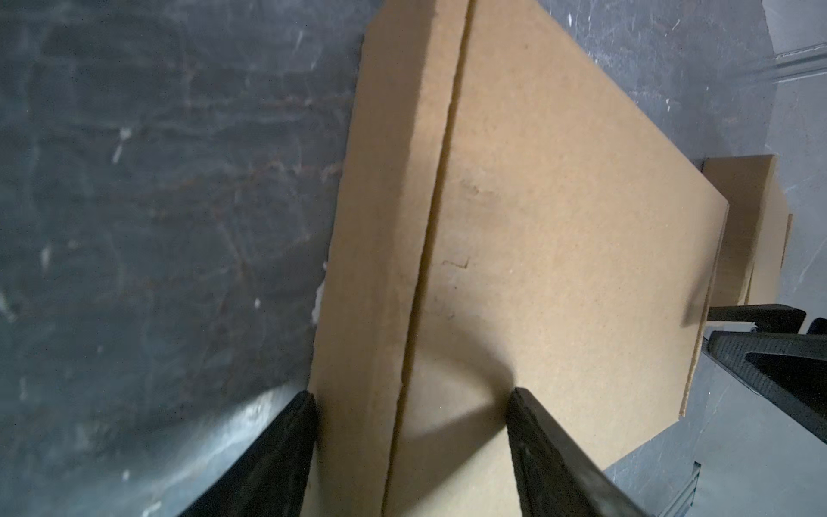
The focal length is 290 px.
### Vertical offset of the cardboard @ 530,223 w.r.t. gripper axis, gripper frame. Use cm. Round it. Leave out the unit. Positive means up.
5

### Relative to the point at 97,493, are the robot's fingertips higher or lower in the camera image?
higher

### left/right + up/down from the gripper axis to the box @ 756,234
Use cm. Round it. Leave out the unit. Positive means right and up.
[35, -4]

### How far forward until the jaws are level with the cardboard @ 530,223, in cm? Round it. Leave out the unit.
2

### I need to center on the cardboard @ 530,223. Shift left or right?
right

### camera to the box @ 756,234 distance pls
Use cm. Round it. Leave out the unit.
30

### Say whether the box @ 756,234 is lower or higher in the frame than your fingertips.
higher

